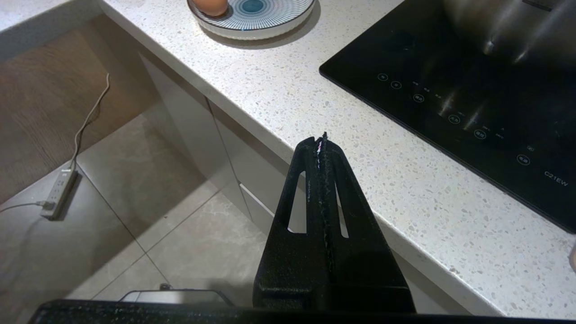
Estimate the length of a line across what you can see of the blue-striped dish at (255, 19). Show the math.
Physical size ~ 13.9 cm
Opposite edges: (197, 19), (304, 19)
Size in the image = 304 - 197 = 107 px
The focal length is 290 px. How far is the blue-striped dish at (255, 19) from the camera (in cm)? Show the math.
Distance = focal length * physical size / size in the image = 290 * 13.9 / 107 = 37.7 cm
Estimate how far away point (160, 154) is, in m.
1.273
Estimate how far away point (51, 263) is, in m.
1.045
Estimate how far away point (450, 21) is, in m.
0.381
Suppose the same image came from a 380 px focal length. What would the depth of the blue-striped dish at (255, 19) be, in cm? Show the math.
Distance = focal length * physical size / size in the image = 380 * 13.9 / 107 = 49.4 cm
